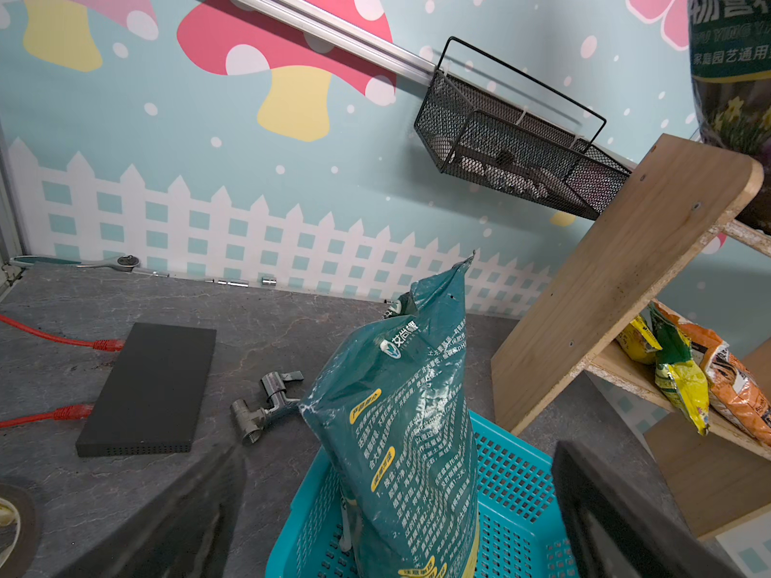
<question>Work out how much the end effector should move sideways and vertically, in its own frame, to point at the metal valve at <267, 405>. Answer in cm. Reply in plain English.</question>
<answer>In the tool frame, pointing the fingers straight at the metal valve at <267, 405> calls for a shift of 17.4 cm left and 25.9 cm down.</answer>
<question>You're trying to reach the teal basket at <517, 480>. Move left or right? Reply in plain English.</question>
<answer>In this image, the teal basket at <517, 480> sits on the gripper's right.</answer>
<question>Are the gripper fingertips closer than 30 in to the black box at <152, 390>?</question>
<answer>yes</answer>
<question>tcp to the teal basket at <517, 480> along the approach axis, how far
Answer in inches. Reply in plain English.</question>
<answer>Looking down the gripper's axis, the fingertips are behind the teal basket at <517, 480> by 8.4 in.</answer>
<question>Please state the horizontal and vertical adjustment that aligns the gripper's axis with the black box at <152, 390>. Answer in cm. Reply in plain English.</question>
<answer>The alignment correction needed for the black box at <152, 390> in the gripper frame is 28.4 cm left and 19.3 cm down.</answer>
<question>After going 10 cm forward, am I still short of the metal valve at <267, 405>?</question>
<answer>yes</answer>
